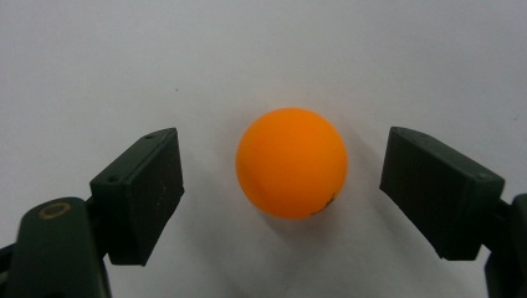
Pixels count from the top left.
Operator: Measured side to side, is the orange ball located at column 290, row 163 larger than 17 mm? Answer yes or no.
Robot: yes
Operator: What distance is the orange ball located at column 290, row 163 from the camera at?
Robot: about 86 mm
